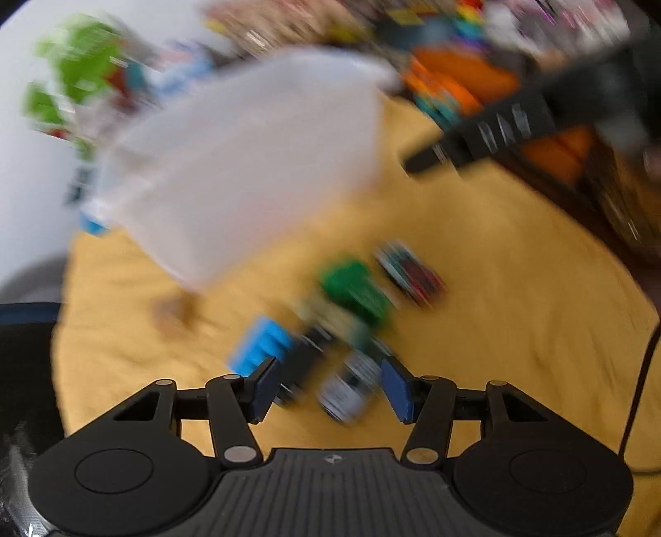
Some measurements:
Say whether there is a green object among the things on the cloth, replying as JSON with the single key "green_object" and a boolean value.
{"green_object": true}

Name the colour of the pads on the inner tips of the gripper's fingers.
Blue

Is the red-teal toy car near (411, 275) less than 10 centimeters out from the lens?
Nope.

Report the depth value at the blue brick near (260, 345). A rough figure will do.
21 centimeters.

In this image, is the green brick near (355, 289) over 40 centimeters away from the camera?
Nope.

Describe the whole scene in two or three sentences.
A black gripper reaches over a table covered with a yellow-orange cloth, where a small group of toy cars and colourful objects lies close together. A translucent white container stands behind them, and a black arm-like object extends in from the upper right. More colourful items are blurred in the background.

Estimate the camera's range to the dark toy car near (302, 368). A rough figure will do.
21 centimeters.

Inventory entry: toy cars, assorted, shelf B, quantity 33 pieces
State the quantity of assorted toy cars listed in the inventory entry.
33 pieces

